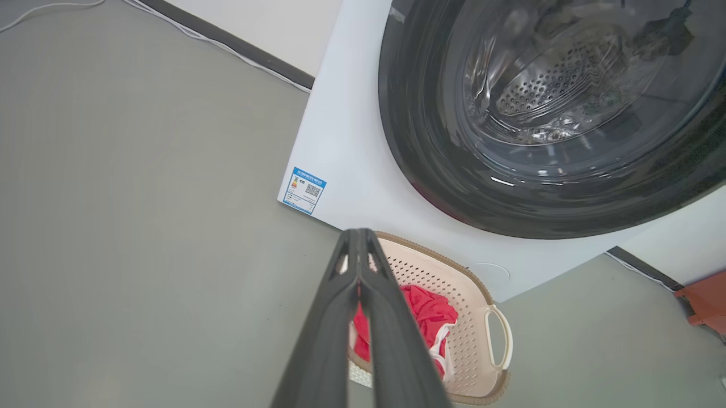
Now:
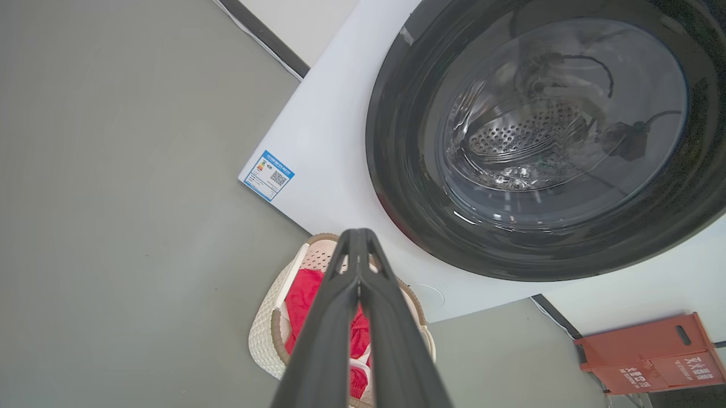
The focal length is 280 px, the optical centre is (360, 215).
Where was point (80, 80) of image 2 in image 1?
[128, 150]
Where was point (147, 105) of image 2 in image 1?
[188, 156]
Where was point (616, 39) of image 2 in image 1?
out of view
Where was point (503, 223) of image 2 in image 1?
[551, 178]
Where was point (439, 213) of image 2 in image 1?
[477, 184]
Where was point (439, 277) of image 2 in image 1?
[498, 252]
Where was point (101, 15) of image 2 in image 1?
[131, 89]
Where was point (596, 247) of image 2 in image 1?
[670, 179]
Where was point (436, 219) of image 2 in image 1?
[478, 192]
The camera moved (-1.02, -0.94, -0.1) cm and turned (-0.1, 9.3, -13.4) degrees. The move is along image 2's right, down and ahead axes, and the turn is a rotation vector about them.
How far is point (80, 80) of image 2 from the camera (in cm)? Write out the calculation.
Same point in image 1: (128, 150)
Lens distortion: too large to triangulate
Depth by eye ≈ 54.9 cm
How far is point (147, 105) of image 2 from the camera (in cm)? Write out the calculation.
Same point in image 1: (188, 156)
Lens distortion: small
With the camera's turn undone = (188, 156) rotated by (0.1, -9.3, 13.4) degrees = (140, 100)
Disparity in x = 140 - 147 = -7 px, too small to triangulate
Depth by eye ≈ 62.4 cm
